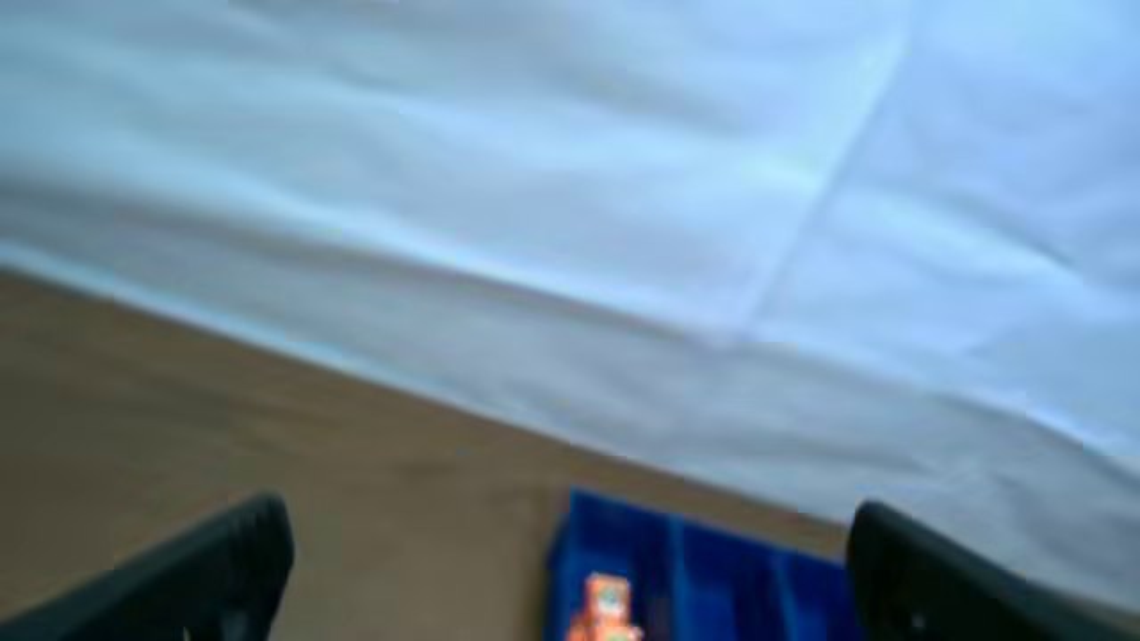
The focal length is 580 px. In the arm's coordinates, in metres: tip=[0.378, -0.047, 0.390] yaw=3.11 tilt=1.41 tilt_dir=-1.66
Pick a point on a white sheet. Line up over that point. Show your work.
White sheet: pixel (722, 234)
Where the gripper would land: below the picture
Offset right in the picture ≈ 0.150 m
Offset up in the picture ≈ 0.375 m
Picture right, in the arm's axes = (cos(yaw), sin(yaw)) = (cos(3.11), sin(3.11)) = (-1.000, 0.032)
Picture up, in the arm's axes = (-sin(yaw), cos(yaw)) = (-0.032, -1.000)
Move = offset right × picture right + offset up × picture up = 0.150 × (-1.000, 0.032) + 0.375 × (-0.032, -1.000) = (-0.162, -0.370) m
Target = tip + move = (0.378, -0.047) + (-0.162, -0.370) = (0.216, -0.417) m
Length of the move = √((-0.162)² + (-0.370)²) = 0.404 m
Lined up before the move (within 0.02 m)? 0.404 ≥ 0.02, so no
